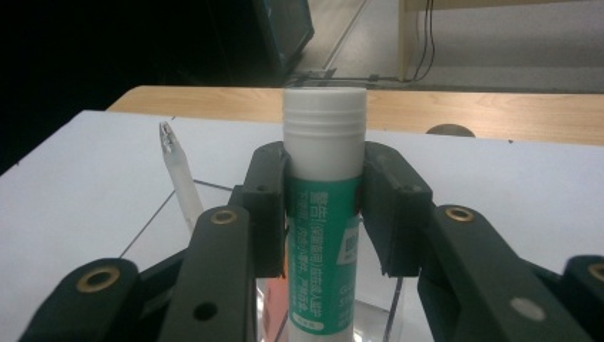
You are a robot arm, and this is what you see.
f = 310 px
If you measured from the camera, would the spot at pixel (57, 204) or the spot at pixel (429, 150) be closer?
The spot at pixel (429, 150) is in front.
Find which of the spot at pixel (154, 39) and the spot at pixel (208, 116) lies farther from the camera.
The spot at pixel (154, 39) is the farther one.
Say how far the spot at pixel (429, 150) is from the spot at pixel (571, 136). Answer in centimetres.
13.8 centimeters or so.
distance camera the spot at pixel (220, 53)
Answer in centimetres.
Somewhere near 138.2 centimeters.
